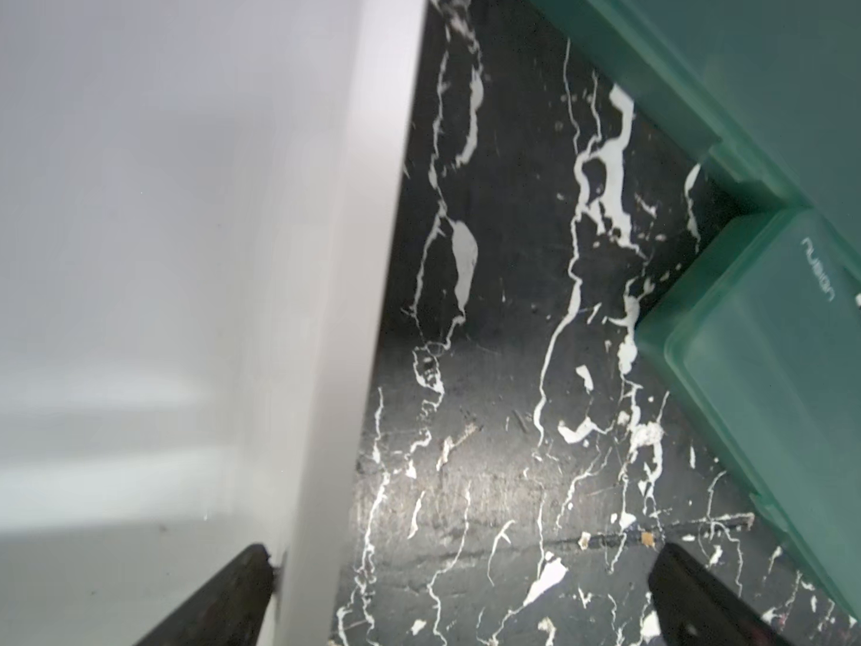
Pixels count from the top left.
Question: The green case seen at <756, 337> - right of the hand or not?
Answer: Yep.

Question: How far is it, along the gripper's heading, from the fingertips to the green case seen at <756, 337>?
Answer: 58 mm.

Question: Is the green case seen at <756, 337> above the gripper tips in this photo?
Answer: Yep.

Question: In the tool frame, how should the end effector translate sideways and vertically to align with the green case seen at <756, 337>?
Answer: Right 99 mm, up 29 mm.

